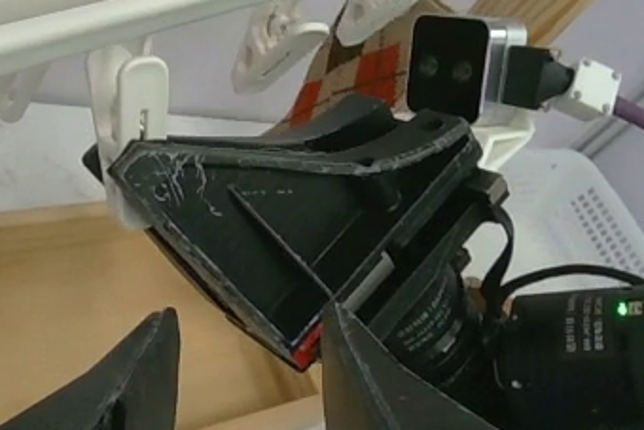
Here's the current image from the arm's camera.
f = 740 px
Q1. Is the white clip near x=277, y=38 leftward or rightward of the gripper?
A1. right

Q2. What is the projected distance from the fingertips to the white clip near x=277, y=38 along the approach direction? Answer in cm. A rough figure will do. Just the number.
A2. 13

